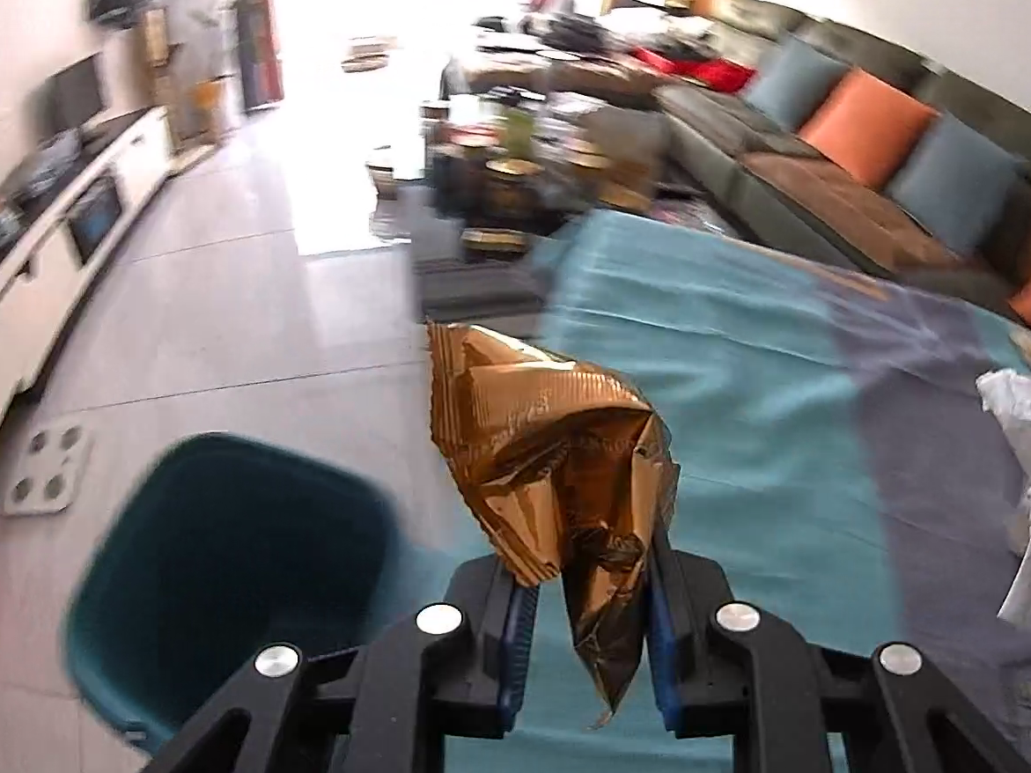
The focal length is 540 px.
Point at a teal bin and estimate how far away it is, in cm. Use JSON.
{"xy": [239, 547], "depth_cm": 32.4}
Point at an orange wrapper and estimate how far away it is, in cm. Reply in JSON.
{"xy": [558, 460], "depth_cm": 9.7}
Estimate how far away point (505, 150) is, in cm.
108.8
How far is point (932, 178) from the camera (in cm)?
137.4
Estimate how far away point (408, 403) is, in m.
1.23
